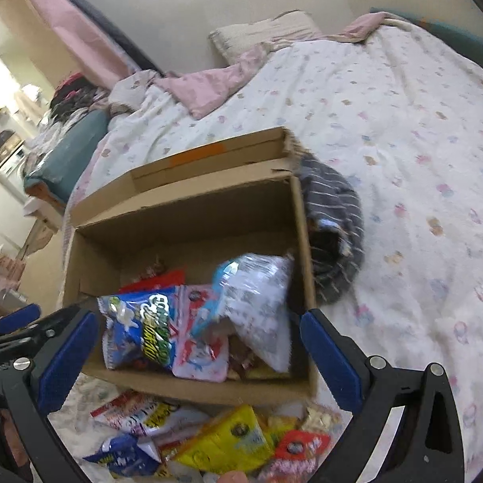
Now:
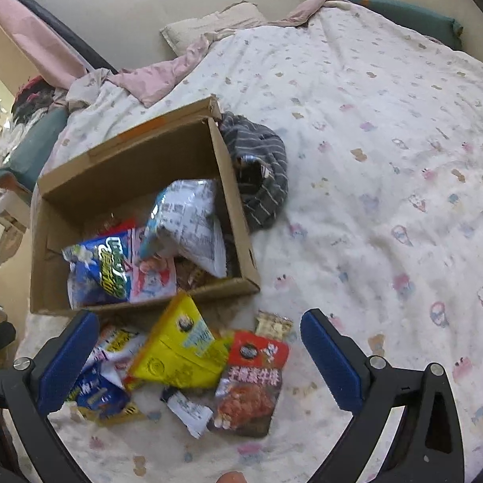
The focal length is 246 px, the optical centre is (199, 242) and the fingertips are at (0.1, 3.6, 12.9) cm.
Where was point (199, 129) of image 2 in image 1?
[277, 188]
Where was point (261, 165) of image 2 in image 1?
[339, 237]
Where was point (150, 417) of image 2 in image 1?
[180, 479]
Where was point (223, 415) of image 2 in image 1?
out of view
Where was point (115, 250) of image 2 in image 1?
[160, 311]
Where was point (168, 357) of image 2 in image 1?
[215, 454]
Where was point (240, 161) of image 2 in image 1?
[314, 223]
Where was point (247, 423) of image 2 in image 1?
out of view
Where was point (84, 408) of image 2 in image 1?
[117, 474]
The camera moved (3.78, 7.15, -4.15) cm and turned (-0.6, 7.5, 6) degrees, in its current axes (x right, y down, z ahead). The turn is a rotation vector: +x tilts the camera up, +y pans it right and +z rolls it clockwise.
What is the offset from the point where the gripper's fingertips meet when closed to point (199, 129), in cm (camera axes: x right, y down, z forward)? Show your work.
Same point in image 1: (277, 188)
Lens distortion: too large to triangulate
Depth ≈ 26.0 cm
Right of the camera ≈ 0.0 cm
Down from the camera ≈ -12.9 cm
From the fingertips = (right, down, depth) − fingertips = (0.0, -12.9, 26.0) − (0.1, 3.6, 12.9) = (-0.1, -16.5, 13.1) cm
Between the fingers? no
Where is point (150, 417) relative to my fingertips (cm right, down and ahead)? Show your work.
Same point in image 1: (180, 479)
Lens distortion: too large to triangulate
Depth ≈ 21.7 cm
Right of the camera ≈ -5.4 cm
Down from the camera ≈ 19.3 cm
From the fingertips = (right, down, depth) − fingertips = (-5.4, 19.3, 21.7) − (0.1, 3.6, 12.9) = (-5.5, 15.7, 8.8) cm
Between the fingers? no
